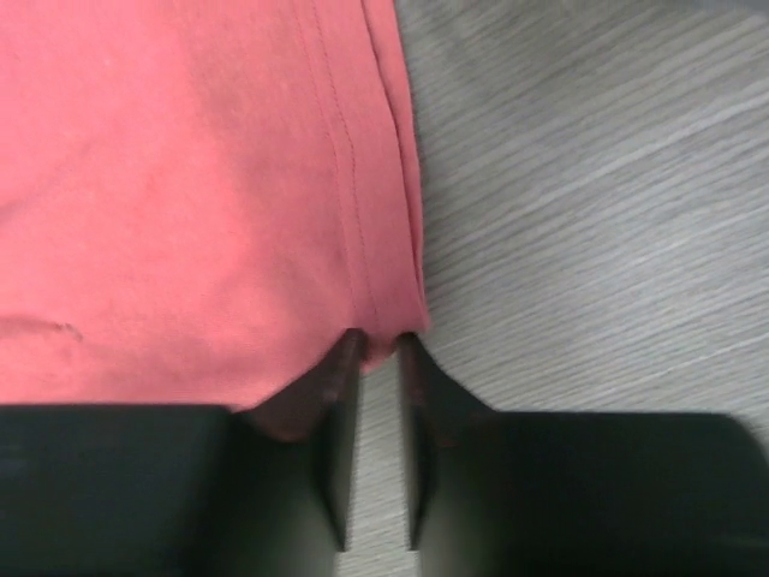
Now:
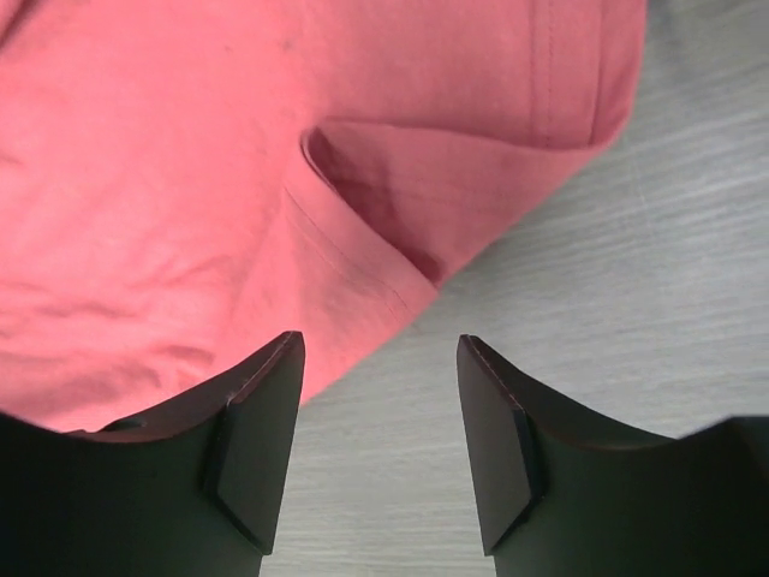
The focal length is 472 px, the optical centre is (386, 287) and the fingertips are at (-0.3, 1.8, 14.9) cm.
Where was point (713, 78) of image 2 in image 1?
[516, 90]
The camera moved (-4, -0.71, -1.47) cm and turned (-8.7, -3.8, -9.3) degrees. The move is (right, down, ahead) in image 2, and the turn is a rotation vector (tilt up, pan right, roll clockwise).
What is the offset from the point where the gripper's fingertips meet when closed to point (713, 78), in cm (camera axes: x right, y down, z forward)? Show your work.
Match in image 1: (516, 90)
Lens distortion: small
With the camera's turn undone = (516, 90) rotated by (8.7, 3.8, 9.3) degrees = (602, 23)
Disparity in x = 602 - 713 = -111 px
Pixels from centre = 602 - 386 = 216 px
Depth = (focal length * move right - pixels from centre * move ahead) / disparity = (472 * (-4) - 216 * (-1.47)) / (-111) = (-1888 - (-317.52)) / (-111) = -1570.48 / (-111) = 14.1 cm
Right of the camera = (x - centre x) * depth / focal length = (713 - 386) * 14.1 / 472 = 9.8 cm
Down from the camera = (y - centre y) * depth / focal length = (78 - 287) * 14.1 / 472 = -6.2 cm
From the fingertips = (right, down, depth) - fingertips = (9.8, -6.2, 14.1) - (-0.3, 1.8, 14.9) = (10.1, -8.0, -0.8) cm
Would the fingertips close on that exact spot? no
